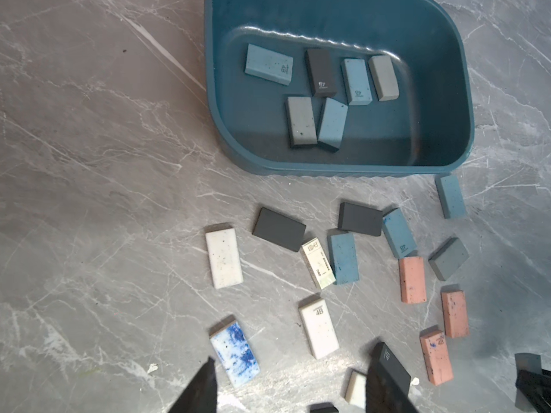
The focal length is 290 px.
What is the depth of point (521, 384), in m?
0.258
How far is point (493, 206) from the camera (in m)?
0.362
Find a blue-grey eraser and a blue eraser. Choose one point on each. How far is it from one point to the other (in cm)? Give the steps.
Blue-grey eraser: pixel (396, 227), depth ≈ 30.0 cm
Blue eraser: pixel (267, 64), depth ≈ 27.4 cm
Offset across the image ≈ 19.6 cm
Depth offset = 30.0 − 27.4 = 2.6 cm
Distance = √(offset across the image² + depth offset²) = √(19.6² + 2.6²) = 19.8 cm
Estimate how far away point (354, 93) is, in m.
0.300
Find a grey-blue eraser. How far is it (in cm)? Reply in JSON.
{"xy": [342, 242], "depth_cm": 27.8}
